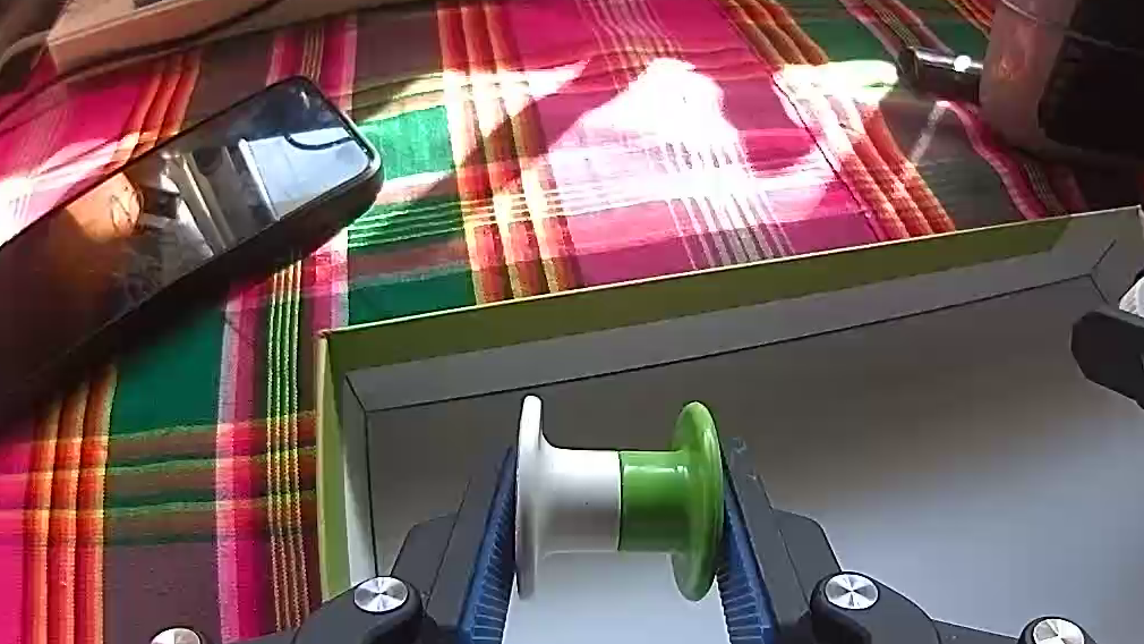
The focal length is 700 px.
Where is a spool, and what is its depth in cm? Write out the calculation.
Pixel: (575, 496)
Edges: (517, 497), (723, 497)
Span in the image = 723 - 517 = 206 px
Real span ≈ 3.0 cm
Distance = focal length × real span / span in the image = 700 × 3.0 / 206 = 10.2 cm
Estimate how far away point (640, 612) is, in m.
0.14
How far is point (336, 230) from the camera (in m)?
0.20
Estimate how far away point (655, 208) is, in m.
0.21
